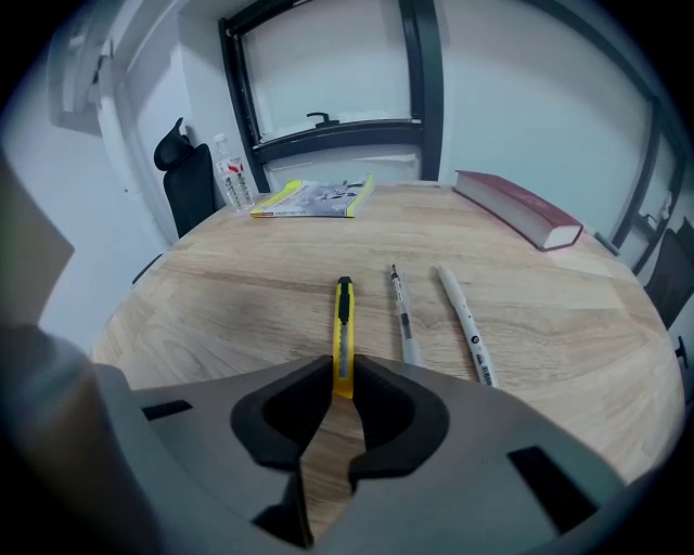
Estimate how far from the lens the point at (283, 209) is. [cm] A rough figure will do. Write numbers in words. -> Thirty-three centimetres.
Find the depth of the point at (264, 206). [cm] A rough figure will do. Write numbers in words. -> Thirty-seven centimetres.
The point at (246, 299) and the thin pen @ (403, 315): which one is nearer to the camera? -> The thin pen @ (403, 315).
